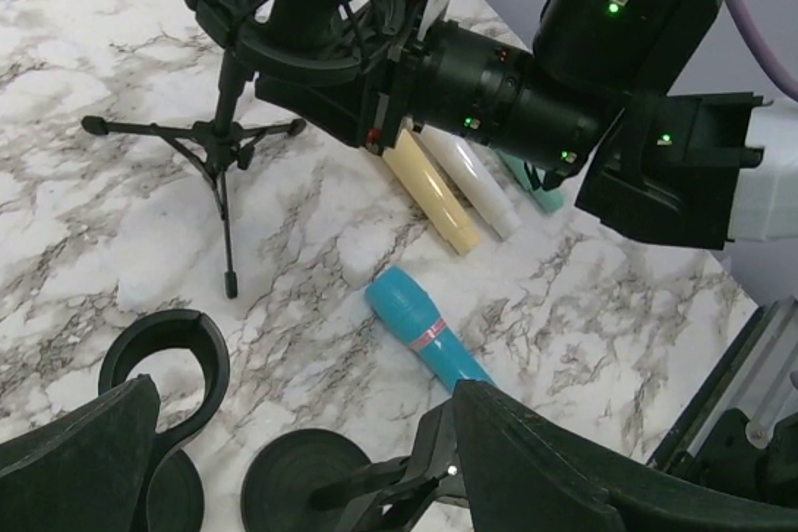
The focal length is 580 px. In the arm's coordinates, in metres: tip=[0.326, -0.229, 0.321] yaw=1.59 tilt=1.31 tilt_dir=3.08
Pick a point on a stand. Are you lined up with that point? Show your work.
Stand: pixel (227, 141)
Where the gripper would land if it went straight down: (198, 514)
Offset right in the image ≈ -0.010 m, after correcting for the viewing angle (in raw pixels, the point is right of the landing spot)
Offset up in the image ≈ 0.274 m
Image right, in the arm's axes = (cos(yaw), sin(yaw)) = (cos(1.59), sin(1.59)) = (-0.019, 1.000)
Image up, in the arm's axes = (-sin(yaw), cos(yaw)) = (-1.000, -0.019)
Move = offset right · image right + offset up · image up = -0.010 · (-0.019, 1.000) + 0.274 · (-1.000, -0.019) = (-0.274, -0.015) m
New position = tip + move = (0.326, -0.229) + (-0.274, -0.015) = (0.052, -0.244) m
Distance to move = √((-0.274)² + (-0.015)²) = 0.274 m
Lined up (within 0.02 m)? 0.274 ≥ 0.02, so no
